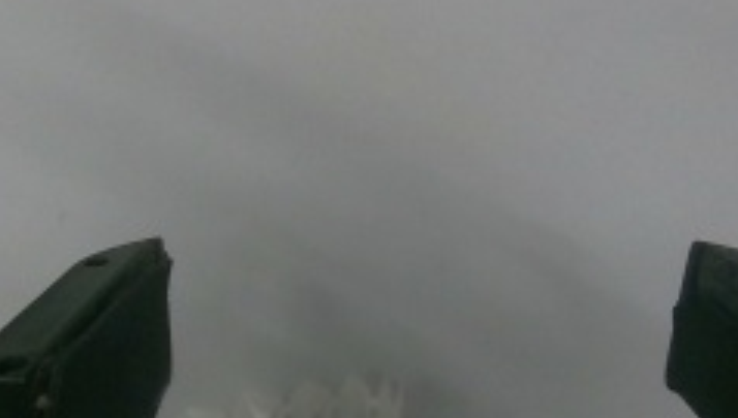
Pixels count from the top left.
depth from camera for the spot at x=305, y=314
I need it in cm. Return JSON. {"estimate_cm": 15.4}
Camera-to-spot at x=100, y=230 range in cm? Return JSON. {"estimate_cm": 15.2}
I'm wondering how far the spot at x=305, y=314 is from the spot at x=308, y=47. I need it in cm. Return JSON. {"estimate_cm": 7.1}
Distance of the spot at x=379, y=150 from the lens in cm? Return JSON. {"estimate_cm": 17.3}
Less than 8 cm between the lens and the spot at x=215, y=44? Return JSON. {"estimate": false}
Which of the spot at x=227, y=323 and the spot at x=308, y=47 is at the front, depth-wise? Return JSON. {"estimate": "spot at x=227, y=323"}
